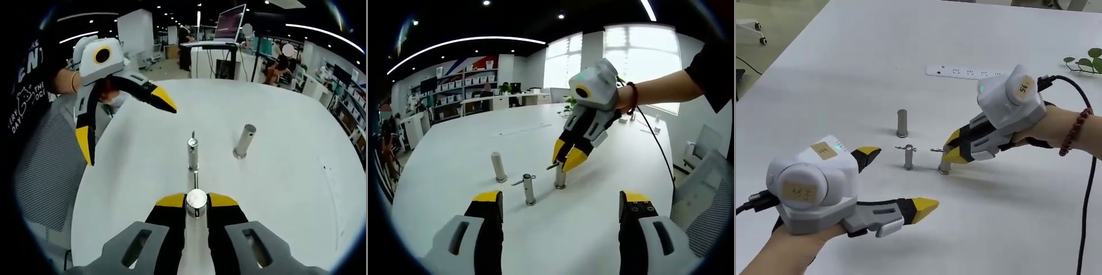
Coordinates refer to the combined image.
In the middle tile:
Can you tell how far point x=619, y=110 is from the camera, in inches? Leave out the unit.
8.9
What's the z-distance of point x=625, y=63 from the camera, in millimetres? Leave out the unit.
1898
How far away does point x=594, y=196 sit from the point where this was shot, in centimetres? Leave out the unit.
21.1
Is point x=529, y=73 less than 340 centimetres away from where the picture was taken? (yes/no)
no
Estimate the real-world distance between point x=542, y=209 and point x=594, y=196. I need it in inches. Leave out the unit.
4.0
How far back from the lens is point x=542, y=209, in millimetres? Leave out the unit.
179
